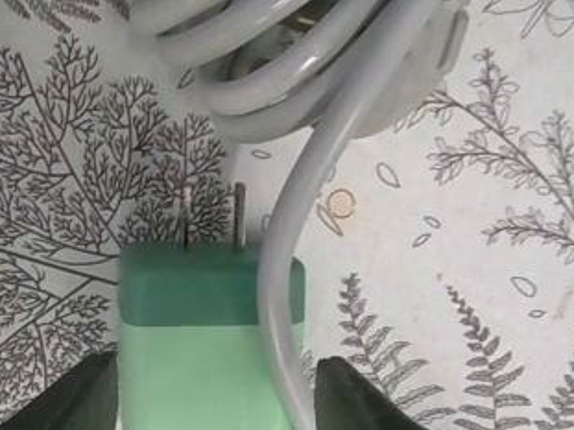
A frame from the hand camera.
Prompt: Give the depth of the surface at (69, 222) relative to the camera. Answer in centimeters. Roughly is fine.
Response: 19 cm

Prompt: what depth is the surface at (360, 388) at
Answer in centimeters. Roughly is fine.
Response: 12 cm

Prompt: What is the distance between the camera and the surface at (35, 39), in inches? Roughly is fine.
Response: 7 in

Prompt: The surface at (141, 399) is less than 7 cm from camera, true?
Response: no

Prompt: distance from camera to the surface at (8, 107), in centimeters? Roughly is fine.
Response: 18 cm

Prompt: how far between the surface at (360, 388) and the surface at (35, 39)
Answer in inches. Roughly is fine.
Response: 4 in

